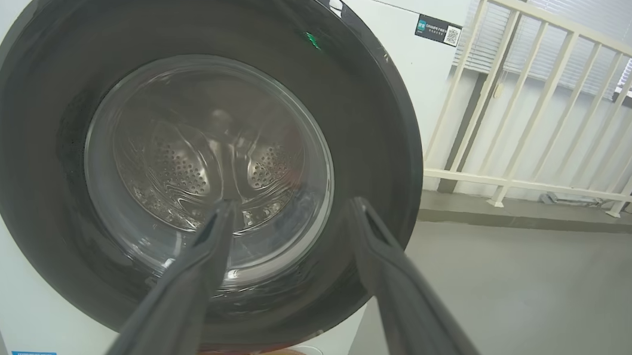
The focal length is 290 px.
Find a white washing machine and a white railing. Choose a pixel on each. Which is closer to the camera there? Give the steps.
White washing machine: pixel (109, 129), depth ≈ 36.1 cm
White railing: pixel (594, 142), depth ≈ 162.2 cm
Compare the depths: 36.1 < 162.2
Closer: white washing machine
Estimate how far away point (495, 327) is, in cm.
98.7
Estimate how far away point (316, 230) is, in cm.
44.5
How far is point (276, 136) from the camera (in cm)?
41.6
